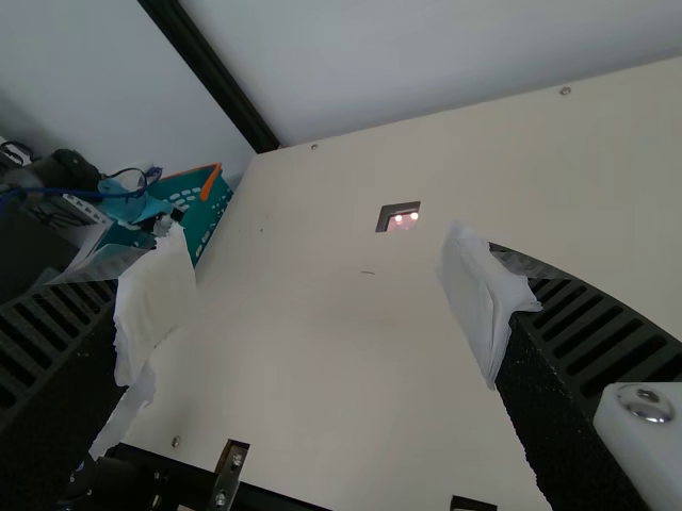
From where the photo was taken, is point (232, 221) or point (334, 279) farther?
point (232, 221)

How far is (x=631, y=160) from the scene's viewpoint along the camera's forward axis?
478mm

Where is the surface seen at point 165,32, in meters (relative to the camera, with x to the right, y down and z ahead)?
(-0.310, -0.393, 0.729)

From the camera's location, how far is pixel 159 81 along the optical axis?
88.4cm

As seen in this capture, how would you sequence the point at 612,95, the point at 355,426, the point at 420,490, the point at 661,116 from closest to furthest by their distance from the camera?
the point at 420,490, the point at 355,426, the point at 661,116, the point at 612,95

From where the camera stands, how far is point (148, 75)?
34.56 inches

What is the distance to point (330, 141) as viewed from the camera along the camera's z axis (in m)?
0.808

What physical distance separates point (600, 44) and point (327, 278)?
51.0cm

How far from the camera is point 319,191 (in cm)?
73.1

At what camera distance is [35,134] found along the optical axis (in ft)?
3.897

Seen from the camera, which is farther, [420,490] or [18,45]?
[18,45]

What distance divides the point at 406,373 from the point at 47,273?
3.721 ft

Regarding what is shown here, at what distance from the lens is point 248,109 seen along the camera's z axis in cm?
85.1

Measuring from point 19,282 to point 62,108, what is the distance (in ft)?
1.542

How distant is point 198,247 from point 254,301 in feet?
0.709

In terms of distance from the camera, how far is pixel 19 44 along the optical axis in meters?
0.907

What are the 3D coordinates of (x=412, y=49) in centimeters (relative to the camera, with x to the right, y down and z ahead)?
(11.5, -33.2, 67.1)

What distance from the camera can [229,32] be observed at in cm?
74.1

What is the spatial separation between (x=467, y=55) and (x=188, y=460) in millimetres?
708

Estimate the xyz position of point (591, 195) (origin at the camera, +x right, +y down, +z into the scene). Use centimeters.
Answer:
(28.8, -6.9, 47.6)

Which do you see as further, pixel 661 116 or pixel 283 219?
pixel 283 219

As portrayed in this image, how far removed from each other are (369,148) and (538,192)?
31.3cm

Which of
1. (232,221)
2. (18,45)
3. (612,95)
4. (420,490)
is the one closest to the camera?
(420,490)
